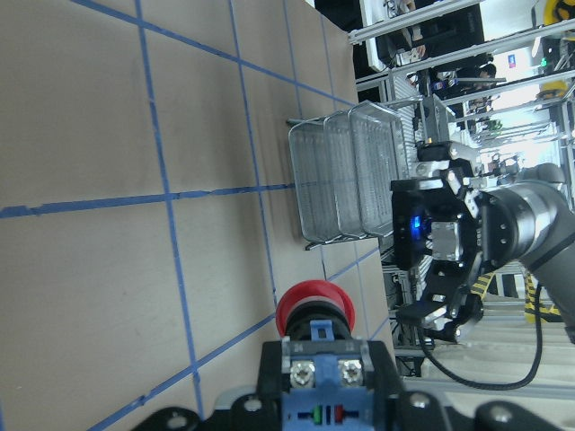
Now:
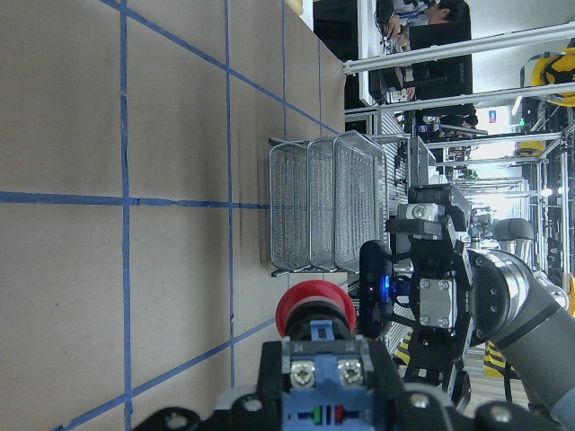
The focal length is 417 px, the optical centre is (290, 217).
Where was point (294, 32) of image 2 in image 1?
[296, 13]
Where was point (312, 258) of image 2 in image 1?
[341, 228]
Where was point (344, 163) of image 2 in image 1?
[361, 134]
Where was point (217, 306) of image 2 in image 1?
[260, 282]
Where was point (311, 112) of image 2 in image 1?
[323, 88]
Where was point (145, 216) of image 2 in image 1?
[186, 208]
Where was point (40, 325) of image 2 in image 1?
[114, 312]
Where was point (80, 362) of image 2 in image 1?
[151, 340]
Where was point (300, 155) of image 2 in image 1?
[318, 132]
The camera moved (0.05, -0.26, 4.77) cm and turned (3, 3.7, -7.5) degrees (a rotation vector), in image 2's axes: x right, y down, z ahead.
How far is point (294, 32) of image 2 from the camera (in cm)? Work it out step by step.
In image 1: (296, 13)
Lens distortion: small
Without the rotation = (296, 13) rotated by (-3, -3.7, 7.5) degrees = (294, 40)
Disparity in y = 40 - 32 = 8 px, too small to triangulate
Estimated depth ≈ 100.2 cm
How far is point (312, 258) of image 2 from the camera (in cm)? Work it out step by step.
In image 1: (341, 228)
Lens distortion: small
Without the rotation = (341, 228) rotated by (-3, -3.7, 7.5) degrees = (311, 255)
Disparity in y = 255 - 258 = -3 px, too small to triangulate
Estimated depth ≈ 82.5 cm
